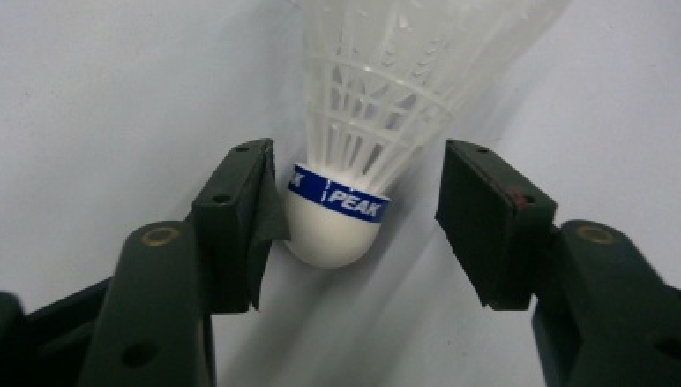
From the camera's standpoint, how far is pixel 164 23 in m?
0.114

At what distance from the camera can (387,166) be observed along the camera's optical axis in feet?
0.278

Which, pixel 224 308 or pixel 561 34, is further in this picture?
pixel 561 34

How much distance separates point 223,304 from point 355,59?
0.185 ft

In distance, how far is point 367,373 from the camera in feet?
0.348

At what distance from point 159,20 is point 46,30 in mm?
32

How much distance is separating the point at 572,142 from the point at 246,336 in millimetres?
116

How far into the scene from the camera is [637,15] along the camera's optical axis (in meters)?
0.131

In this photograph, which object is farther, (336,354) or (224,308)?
(336,354)

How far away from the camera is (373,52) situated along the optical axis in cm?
8.0

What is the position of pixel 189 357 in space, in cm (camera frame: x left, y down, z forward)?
(1.8, 1.9, 4.4)

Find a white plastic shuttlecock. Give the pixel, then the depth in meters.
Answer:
[362,80], 0.081 meters

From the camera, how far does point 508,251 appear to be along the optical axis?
0.070 m

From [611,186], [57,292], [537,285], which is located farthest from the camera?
[611,186]

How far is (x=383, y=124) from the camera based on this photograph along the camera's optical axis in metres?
0.082

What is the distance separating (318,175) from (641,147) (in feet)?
0.365

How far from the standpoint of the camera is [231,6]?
0.117m

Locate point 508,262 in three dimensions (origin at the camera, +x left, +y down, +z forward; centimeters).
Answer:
(-3.1, 1.3, 7.1)
